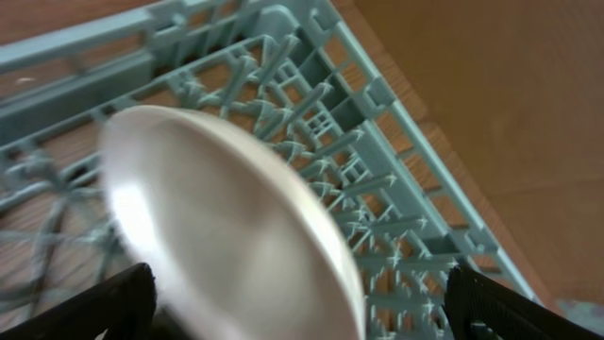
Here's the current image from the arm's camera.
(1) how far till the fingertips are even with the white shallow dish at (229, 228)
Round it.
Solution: 3 inches
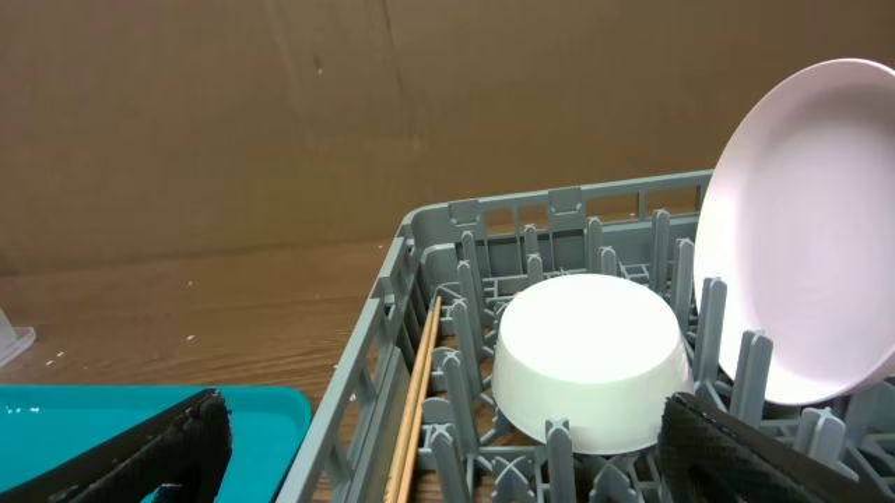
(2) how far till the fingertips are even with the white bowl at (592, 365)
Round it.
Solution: 4 inches
